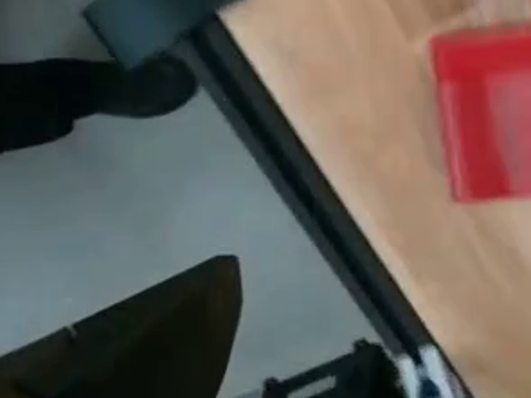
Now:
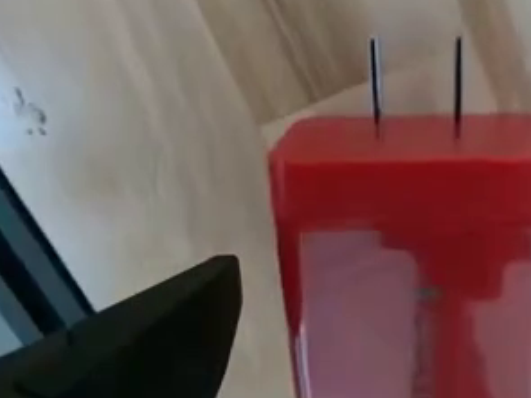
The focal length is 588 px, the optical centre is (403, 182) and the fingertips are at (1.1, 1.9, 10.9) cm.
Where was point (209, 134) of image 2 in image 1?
[382, 53]
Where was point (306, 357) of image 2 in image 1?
[455, 150]
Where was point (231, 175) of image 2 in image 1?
[394, 74]
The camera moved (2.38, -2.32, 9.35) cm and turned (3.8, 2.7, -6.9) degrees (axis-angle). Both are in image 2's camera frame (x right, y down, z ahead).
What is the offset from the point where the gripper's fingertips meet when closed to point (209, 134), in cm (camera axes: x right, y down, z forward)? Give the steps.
Same point in image 1: (382, 53)
Lens distortion: small
Without the rotation = (382, 53) rotated by (-3.8, -2.7, 6.9) degrees = (368, 90)
Disparity in x = 368 - 209 = 159 px
Pixels from centre = 368 - 403 = -35 px
Depth = (focal length * move right - pixels from centre * move ahead) / disparity = (588 * 2.38 - (-35) * 9.35) / 159 = (1399.44 - (-327.25)) / 159 = 1726.69 / 159 = 10.9 cm
Right of the camera = (x - centre x) * depth / focal length = (209 - 403) * 10.9 / 588 = -3.6 cm
Down from the camera = (y - centre y) * depth / focal length = (134 - 182) * 10.9 / 588 = -0.9 cm
Offset = (right, down, depth) - fingertips = (-3.6, -0.9, 10.9) - (1.1, 1.9, 10.9) = (-4.7, -2.8, 0.0) cm
Would the fingertips close on that exact spot? no
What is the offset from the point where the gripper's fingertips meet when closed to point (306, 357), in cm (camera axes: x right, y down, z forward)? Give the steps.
Same point in image 1: (455, 150)
Lens distortion: small
Without the rotation = (455, 150) rotated by (-3.8, -2.7, 6.9) degrees = (428, 194)
Disparity in y = 194 - 357 = -163 px
Pixels from centre = 194 - 182 = 12 px
Depth = (focal length * move down - pixels from centre * move ahead) / disparity = (588 * (-2.32) - 12 * 9.35) / (-163) = (-1364.16 - 112.2) / (-163) = -1476.36 / (-163) = 9.1 cm
Right of the camera = (x - centre x) * depth / focal length = (306 - 403) * 9.1 / 588 = -1.5 cm
Down from the camera = (y - centre y) * depth / focal length = (357 - 182) * 9.1 / 588 = 2.7 cm
Offset = (right, down, depth) - fingertips = (-1.5, 2.7, 9.1) - (1.1, 1.9, 10.9) = (-2.6, 0.8, -1.8) cm
Would the fingertips close on that exact spot? maybe
